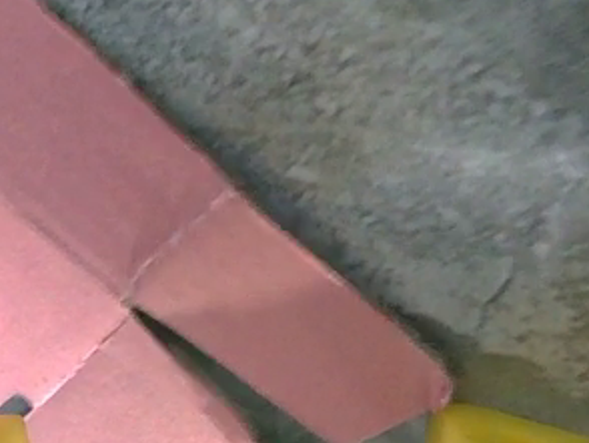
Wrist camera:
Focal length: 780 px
Q: Could you work out the distance between the surface at x=195, y=49 and the surface at x=485, y=207 in centimeters?
A: 3.1 cm
Q: Tell me the distance from the viewpoint to the surface at x=311, y=143. [centimeters]
A: 7.8 cm
Q: camera to the surface at x=359, y=337 distance pls
[centimeters]
A: 9.2 cm
